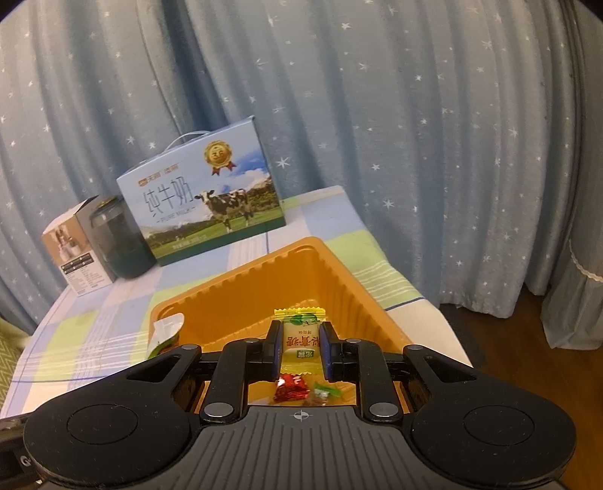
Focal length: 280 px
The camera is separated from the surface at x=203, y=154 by 17 inches.
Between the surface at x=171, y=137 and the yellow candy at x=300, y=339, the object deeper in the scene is the surface at x=171, y=137.
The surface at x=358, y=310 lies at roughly 9 inches from the camera.
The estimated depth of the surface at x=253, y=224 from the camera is 20 inches.
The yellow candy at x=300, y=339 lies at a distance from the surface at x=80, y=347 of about 19 inches.
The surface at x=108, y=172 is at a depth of 25 inches.
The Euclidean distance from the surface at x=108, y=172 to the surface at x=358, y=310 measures 30 inches.
